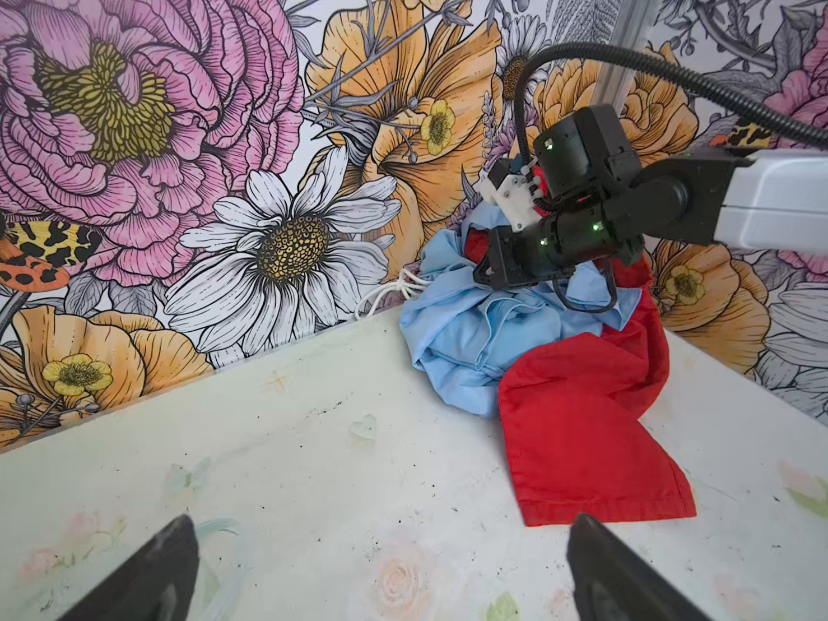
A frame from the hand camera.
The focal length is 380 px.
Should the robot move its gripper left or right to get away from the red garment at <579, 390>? left
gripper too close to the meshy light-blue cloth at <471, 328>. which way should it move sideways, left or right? left
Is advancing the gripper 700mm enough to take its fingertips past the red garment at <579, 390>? yes
